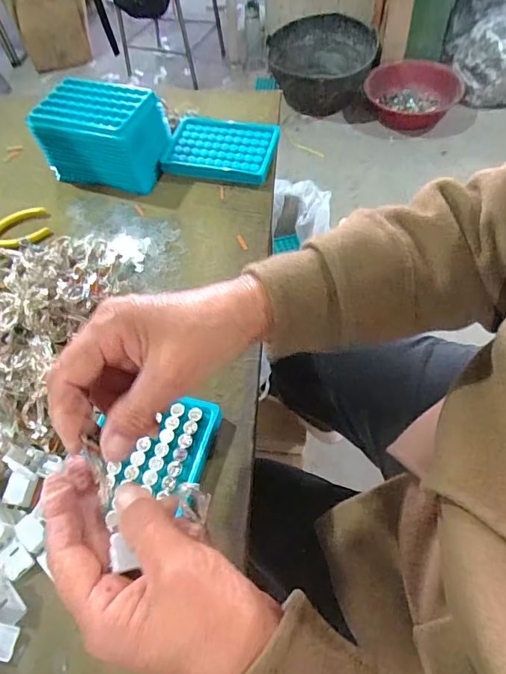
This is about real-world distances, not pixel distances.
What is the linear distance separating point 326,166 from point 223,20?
94.9 centimetres

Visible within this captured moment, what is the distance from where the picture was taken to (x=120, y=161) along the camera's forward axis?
1.667 ft

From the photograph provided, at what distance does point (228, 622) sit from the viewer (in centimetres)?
20.1

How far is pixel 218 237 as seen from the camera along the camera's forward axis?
0.502m

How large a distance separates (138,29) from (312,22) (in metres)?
0.736

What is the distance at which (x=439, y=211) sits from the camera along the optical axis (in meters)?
0.295

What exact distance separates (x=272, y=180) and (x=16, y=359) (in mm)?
341

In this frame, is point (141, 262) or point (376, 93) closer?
point (141, 262)

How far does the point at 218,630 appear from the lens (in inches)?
7.83

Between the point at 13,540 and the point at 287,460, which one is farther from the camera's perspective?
the point at 287,460

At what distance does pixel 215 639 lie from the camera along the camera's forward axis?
0.649ft

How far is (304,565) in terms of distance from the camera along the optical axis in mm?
480

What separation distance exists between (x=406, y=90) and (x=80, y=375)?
6.314 feet

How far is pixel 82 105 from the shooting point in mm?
510

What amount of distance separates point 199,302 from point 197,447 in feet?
0.493

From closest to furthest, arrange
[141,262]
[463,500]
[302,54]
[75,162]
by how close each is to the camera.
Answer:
[463,500], [141,262], [75,162], [302,54]

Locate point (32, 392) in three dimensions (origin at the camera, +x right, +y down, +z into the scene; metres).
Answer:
(-0.175, 0.044, 0.357)

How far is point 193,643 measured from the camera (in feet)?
0.647

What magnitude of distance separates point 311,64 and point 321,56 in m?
0.059

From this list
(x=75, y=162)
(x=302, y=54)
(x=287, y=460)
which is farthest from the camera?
(x=302, y=54)

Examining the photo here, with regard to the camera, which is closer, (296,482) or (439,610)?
(439,610)

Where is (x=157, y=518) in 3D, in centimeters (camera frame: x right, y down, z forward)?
(-4.8, 9.1, 22.6)

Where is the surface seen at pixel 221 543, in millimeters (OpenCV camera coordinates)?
(-23, 152, 330)
